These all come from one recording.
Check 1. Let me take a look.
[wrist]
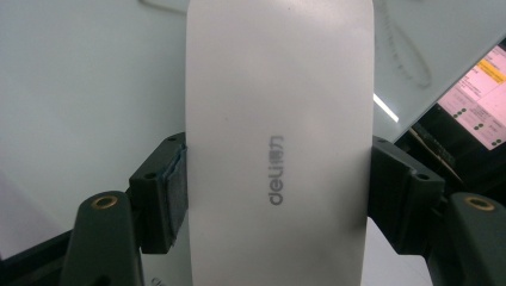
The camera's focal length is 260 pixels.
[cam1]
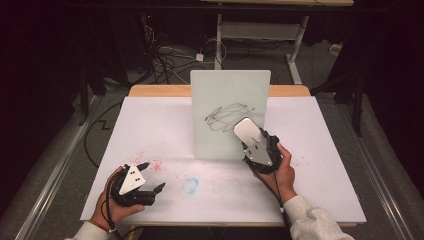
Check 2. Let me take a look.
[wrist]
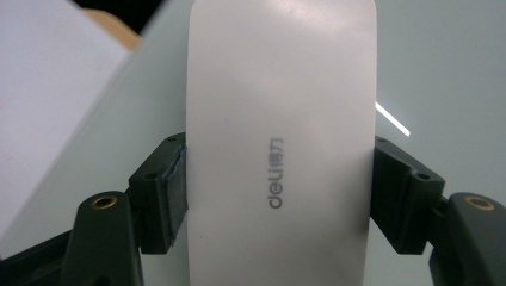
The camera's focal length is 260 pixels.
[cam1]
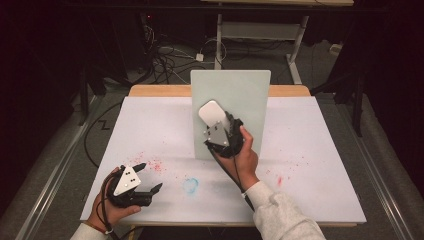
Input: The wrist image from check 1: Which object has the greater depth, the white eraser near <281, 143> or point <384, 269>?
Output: point <384, 269>
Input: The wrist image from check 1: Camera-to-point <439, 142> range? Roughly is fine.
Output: 142 cm
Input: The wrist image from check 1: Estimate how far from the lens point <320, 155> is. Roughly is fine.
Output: 9 cm
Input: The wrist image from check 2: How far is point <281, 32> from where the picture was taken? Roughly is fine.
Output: 9 cm
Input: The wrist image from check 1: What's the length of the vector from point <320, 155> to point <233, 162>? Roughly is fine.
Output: 3 cm
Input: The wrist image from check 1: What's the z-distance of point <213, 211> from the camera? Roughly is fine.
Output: 9 cm
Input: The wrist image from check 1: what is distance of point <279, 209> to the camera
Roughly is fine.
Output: 9 cm
